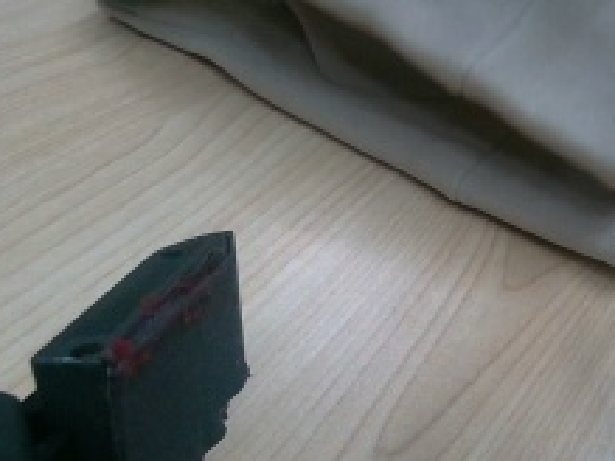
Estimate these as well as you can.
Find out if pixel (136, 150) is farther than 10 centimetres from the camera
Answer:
yes
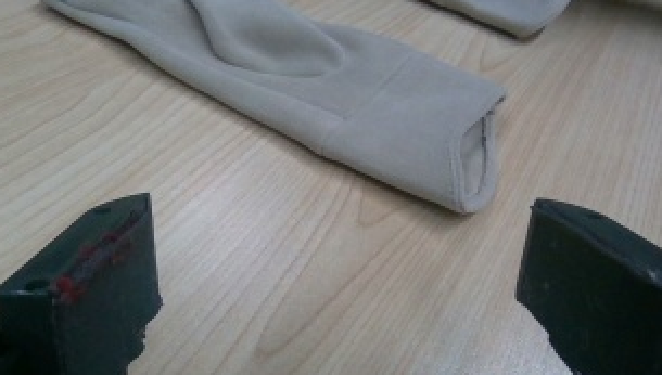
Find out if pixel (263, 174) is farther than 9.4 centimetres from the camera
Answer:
yes
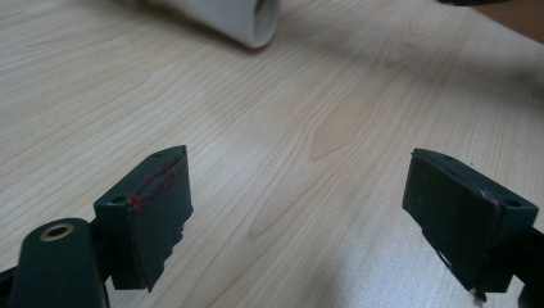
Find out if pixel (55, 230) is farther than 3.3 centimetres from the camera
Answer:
yes
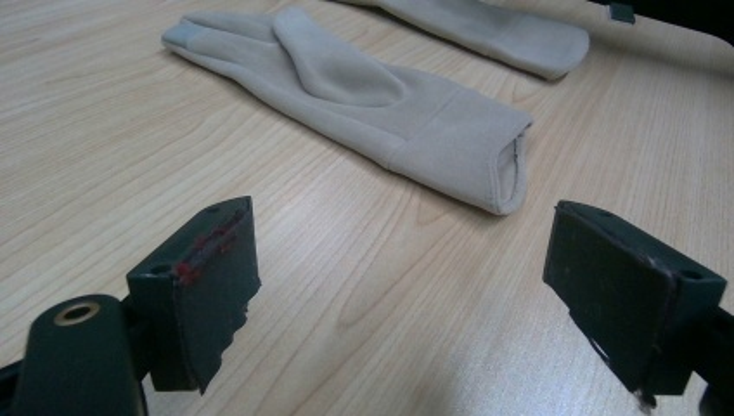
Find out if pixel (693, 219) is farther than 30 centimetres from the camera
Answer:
no
